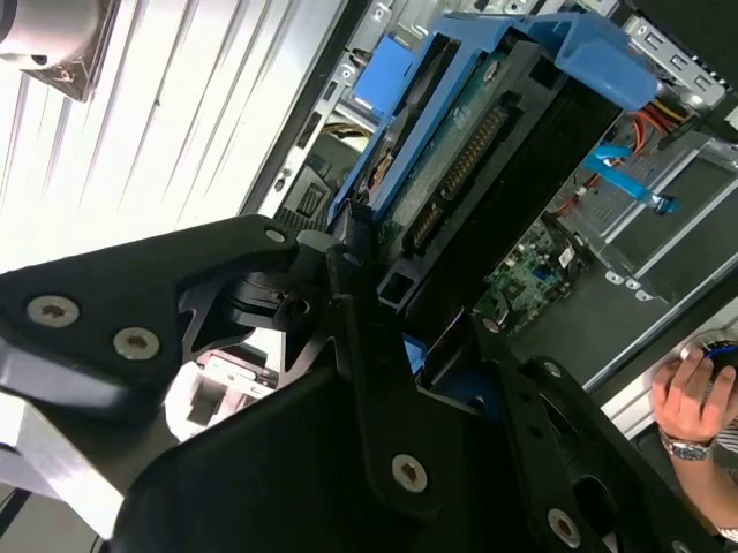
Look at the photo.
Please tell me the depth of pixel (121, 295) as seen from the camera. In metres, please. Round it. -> around 0.07 m
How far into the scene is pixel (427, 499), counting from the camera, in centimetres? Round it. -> around 6 cm
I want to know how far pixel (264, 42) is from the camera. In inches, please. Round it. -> around 17 in
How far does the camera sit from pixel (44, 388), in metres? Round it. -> around 0.06 m
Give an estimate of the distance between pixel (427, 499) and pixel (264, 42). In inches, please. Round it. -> around 18 in
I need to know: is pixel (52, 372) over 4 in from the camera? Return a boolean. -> false
